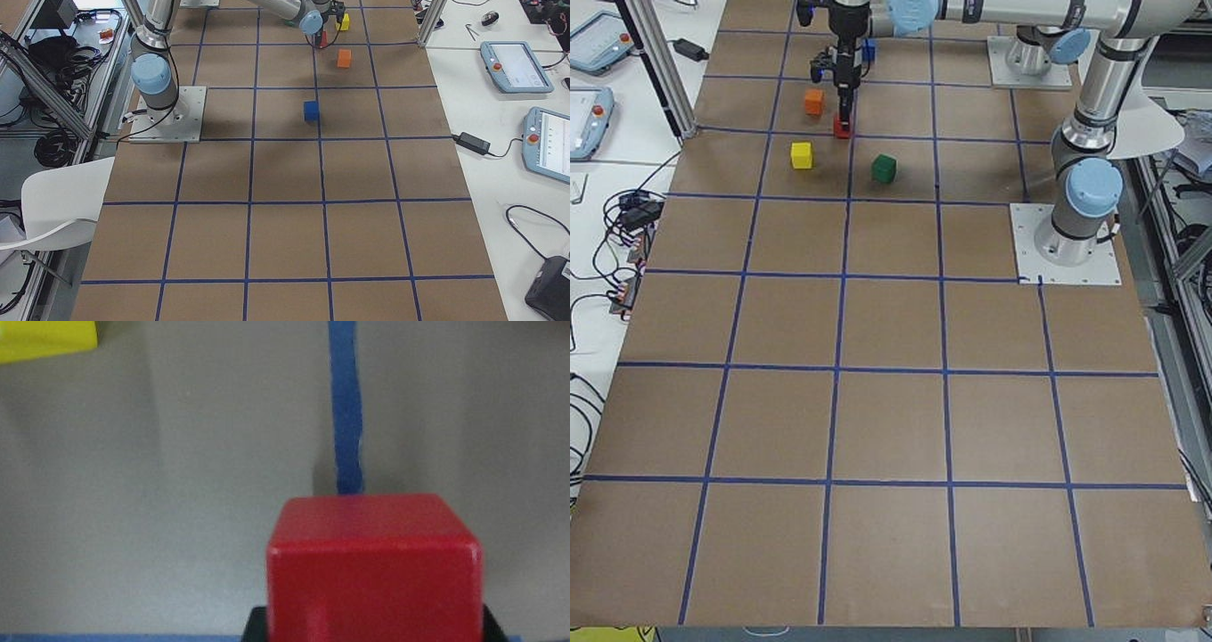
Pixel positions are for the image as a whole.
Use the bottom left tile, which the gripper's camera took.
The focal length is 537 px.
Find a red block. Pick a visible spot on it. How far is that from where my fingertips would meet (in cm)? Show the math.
Where the fingertips would meet: pixel (367, 633), depth ~ 16.0 cm
Red block: pixel (374, 602), depth ~ 12.8 cm
Ahead = object depth - fingertip depth = 12.8 - 16.0 = -3.2 cm
Right of the fingertips ~ -0.1 cm
Down from the fingertips ~ -1.9 cm
Distance = sqrt(ahead**2 + right**2 + down**2) = sqrt((-3.2)**2 + (-0.1)**2 + (-1.9)**2) = 3.7 cm
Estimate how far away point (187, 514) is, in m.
0.192
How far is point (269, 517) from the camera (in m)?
0.188
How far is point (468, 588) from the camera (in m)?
0.125
